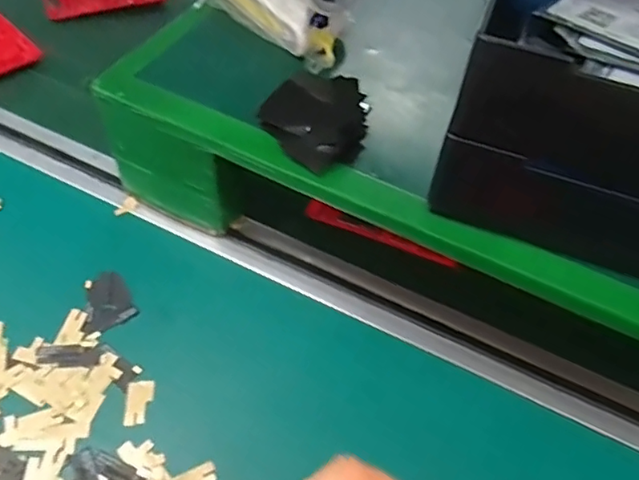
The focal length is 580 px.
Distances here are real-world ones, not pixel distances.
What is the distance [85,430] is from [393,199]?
0.747 feet

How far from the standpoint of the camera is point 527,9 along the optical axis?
0.320 metres

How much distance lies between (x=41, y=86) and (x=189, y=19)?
0.768 feet

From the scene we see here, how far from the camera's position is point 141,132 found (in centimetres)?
38.1

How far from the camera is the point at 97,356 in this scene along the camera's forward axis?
372mm

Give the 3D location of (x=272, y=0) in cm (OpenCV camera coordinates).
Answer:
(-3.1, -15.9, 38.5)

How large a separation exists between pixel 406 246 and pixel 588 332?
0.826ft

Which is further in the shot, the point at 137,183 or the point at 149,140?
the point at 137,183

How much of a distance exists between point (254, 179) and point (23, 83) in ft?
0.854

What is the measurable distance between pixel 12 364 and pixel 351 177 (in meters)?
0.242

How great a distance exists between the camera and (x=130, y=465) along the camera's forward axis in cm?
33.4

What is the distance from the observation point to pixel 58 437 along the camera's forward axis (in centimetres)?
34.0

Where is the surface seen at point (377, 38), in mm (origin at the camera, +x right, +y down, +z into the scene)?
(46, -159, 458)

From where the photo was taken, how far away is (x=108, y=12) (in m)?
0.606

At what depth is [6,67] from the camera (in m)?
0.529

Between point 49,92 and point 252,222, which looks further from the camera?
point 49,92

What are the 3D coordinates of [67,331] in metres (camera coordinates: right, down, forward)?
(-0.166, 0.060, 0.380)

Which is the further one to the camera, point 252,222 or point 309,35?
point 252,222

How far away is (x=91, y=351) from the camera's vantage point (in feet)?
1.227

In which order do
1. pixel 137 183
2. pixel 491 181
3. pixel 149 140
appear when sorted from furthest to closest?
pixel 137 183 → pixel 149 140 → pixel 491 181

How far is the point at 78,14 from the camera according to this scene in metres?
0.596

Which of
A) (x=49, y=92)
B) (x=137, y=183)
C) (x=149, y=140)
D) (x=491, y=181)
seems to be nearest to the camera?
(x=491, y=181)

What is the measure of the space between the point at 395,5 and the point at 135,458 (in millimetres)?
395
